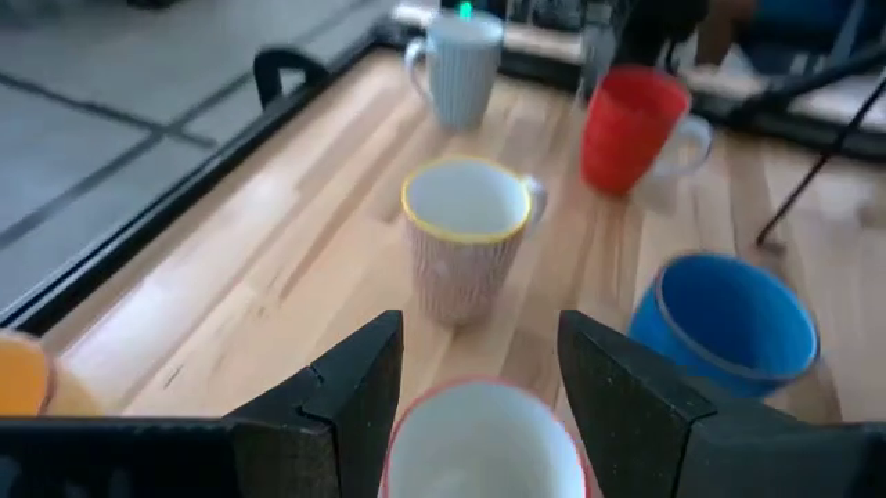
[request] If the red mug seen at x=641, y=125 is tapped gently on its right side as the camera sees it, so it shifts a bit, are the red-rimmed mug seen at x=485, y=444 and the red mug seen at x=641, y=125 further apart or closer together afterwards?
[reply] closer together
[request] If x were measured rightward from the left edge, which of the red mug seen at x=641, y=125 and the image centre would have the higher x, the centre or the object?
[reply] the object
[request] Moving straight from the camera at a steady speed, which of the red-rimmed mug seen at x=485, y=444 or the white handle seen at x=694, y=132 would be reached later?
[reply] the white handle
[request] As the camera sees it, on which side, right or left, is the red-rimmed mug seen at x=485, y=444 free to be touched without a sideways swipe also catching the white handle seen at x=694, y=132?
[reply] left
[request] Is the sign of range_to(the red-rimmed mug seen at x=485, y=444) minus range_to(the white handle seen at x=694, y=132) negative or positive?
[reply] negative
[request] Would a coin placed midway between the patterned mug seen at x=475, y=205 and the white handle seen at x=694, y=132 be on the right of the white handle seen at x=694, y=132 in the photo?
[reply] no
